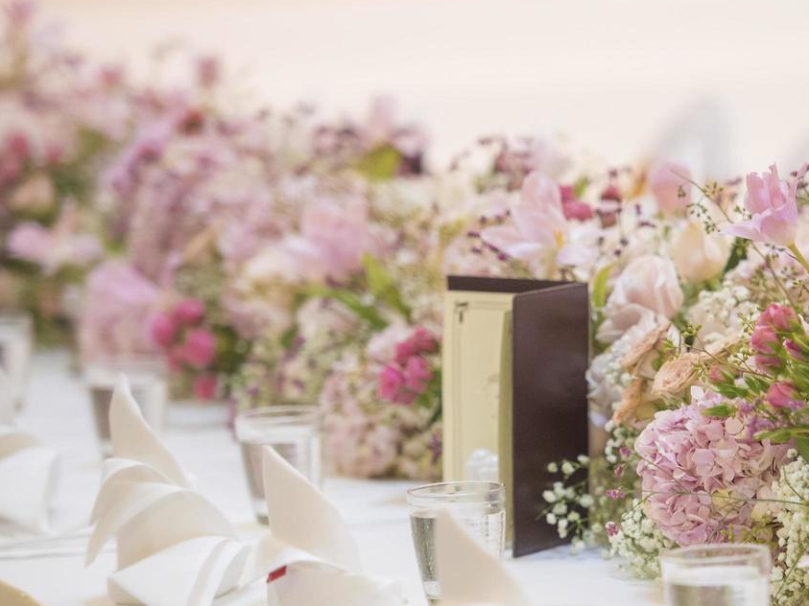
check: width of the dark brown menu cover at x=538, y=391 < 0.3 m? Reply YES or NO. Answer: YES
So which is larger, the dark brown menu cover at x=538, y=391 or else the glass rim at x=717, y=552? Answer: The dark brown menu cover
Please tell me the depth of the dark brown menu cover at x=538, y=391 as seen from the camera. Measure in meters. A rough figure will do. Answer: 2.0 m
